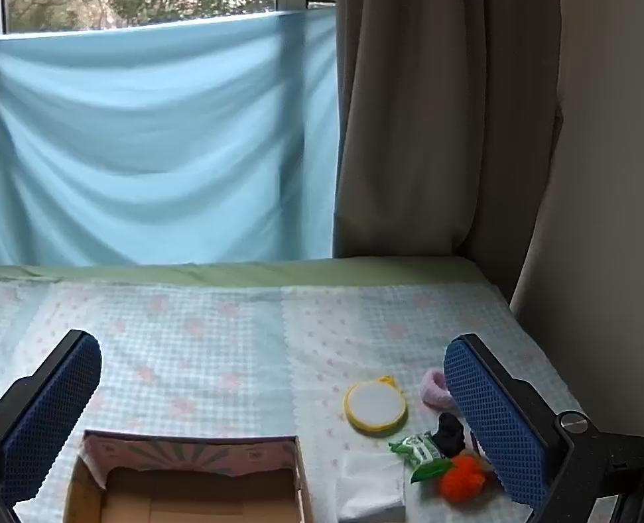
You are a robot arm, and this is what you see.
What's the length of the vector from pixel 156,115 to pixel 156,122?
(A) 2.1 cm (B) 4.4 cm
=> A
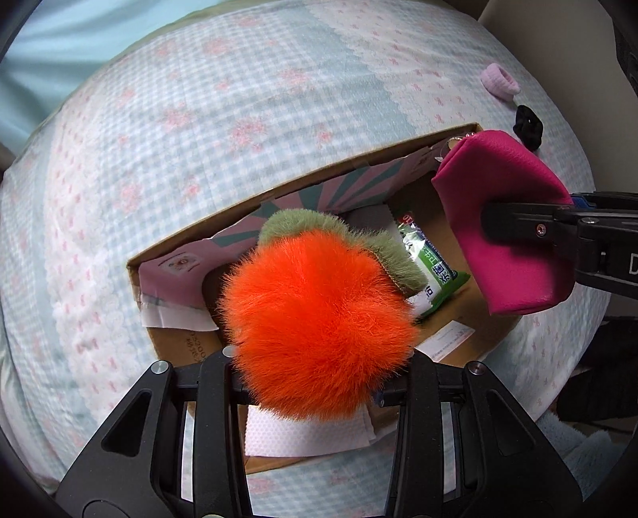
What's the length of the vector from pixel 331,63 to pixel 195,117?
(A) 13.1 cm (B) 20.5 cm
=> B
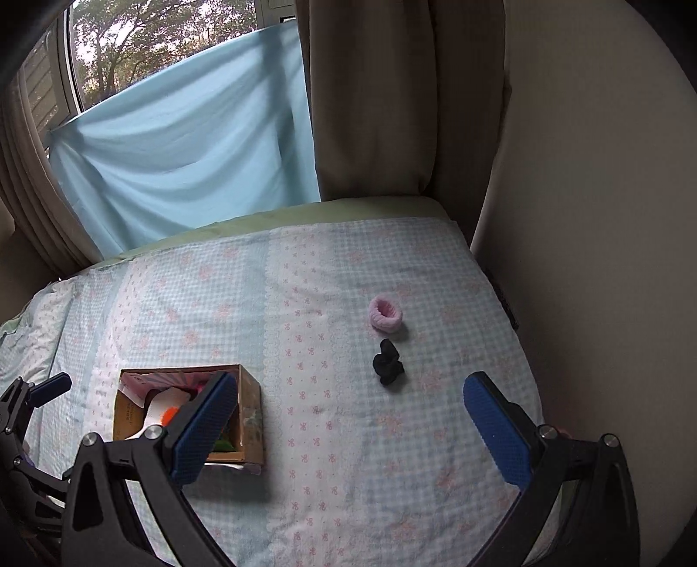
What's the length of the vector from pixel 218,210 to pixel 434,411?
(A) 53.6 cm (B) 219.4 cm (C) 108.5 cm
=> C
